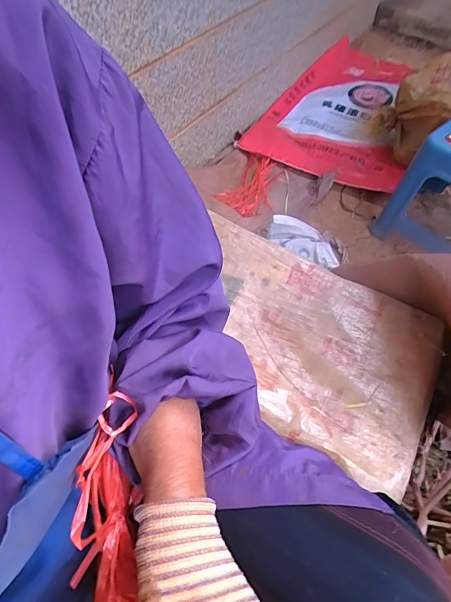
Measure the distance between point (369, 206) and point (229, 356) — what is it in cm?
90.3

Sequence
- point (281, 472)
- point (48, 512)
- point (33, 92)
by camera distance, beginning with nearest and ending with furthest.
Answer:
1. point (33, 92)
2. point (48, 512)
3. point (281, 472)

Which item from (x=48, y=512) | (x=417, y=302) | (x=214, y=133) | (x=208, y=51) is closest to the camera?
(x=48, y=512)

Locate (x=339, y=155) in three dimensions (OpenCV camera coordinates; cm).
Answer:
(36.1, -45.8, 122.5)

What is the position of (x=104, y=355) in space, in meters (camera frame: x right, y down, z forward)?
(-0.073, 0.033, 0.237)

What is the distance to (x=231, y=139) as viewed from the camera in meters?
1.210

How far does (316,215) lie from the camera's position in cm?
111.2

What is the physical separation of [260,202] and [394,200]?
348 millimetres

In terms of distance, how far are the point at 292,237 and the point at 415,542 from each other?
0.796m

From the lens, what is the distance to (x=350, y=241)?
1.046 m

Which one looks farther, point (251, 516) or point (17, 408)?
point (251, 516)

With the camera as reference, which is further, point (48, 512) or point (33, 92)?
point (48, 512)

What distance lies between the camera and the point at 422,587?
24.8cm

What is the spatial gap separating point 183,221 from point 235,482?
20.6 centimetres

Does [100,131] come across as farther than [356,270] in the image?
No

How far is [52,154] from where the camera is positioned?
7.09 inches

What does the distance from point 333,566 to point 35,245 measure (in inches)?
10.69

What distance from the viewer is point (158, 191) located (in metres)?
0.260

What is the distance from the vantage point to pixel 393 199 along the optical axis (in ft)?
3.330

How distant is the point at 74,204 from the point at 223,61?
1.060 m

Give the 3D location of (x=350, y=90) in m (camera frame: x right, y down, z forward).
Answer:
(0.453, -0.759, 1.404)

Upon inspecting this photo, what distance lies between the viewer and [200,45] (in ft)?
3.025

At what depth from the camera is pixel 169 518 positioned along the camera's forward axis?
0.246m
